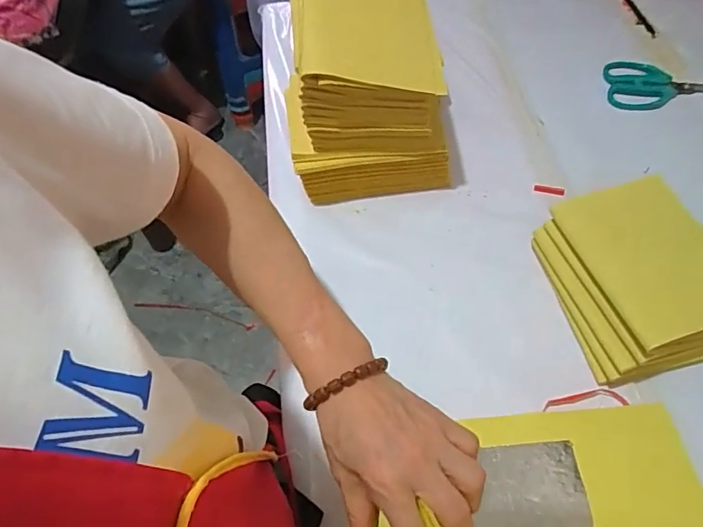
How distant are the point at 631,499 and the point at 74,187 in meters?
0.369

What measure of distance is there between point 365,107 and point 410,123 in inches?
1.84

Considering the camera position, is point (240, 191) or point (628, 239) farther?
point (628, 239)

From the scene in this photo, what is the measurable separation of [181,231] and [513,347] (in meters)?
0.322

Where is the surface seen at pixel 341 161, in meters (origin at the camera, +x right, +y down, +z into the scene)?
(-0.009, -0.102, 0.496)

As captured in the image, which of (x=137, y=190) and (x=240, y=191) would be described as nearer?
(x=137, y=190)

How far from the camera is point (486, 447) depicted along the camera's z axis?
1.092 ft

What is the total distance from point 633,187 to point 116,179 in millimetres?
429

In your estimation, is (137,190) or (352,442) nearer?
(137,190)

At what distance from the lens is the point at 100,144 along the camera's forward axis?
0.236 meters

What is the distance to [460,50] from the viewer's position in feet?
2.183

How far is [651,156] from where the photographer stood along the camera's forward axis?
0.570 meters

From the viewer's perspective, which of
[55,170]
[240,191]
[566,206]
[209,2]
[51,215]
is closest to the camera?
[51,215]

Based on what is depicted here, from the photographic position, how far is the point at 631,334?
1.251 ft

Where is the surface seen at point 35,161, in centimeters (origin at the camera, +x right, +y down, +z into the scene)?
(-12.7, -4.1, 20.7)

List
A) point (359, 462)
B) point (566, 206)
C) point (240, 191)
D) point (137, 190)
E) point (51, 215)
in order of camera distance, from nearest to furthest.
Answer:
point (51, 215) → point (137, 190) → point (359, 462) → point (240, 191) → point (566, 206)

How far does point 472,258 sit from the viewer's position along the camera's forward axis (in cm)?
50.6

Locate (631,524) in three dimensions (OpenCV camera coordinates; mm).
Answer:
(183, 170, 297)

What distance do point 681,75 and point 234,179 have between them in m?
0.610

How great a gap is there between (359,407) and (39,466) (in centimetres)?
18.7

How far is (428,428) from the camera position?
0.295m

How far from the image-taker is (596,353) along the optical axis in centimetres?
41.0

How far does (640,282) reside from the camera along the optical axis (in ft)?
1.307
